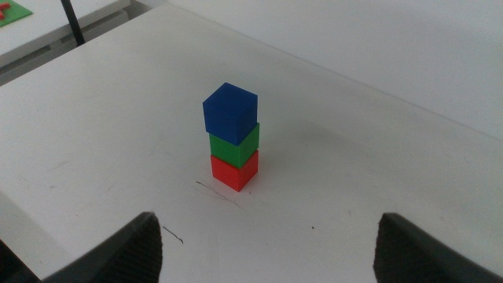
To bring the tool in line with the blue cube at column 229, row 106, nudge it left.
In this image, the green cube at column 234, row 154 sits on the gripper's left.
The distance separating the red cube at column 234, row 177 from the fingertips is 393mm.
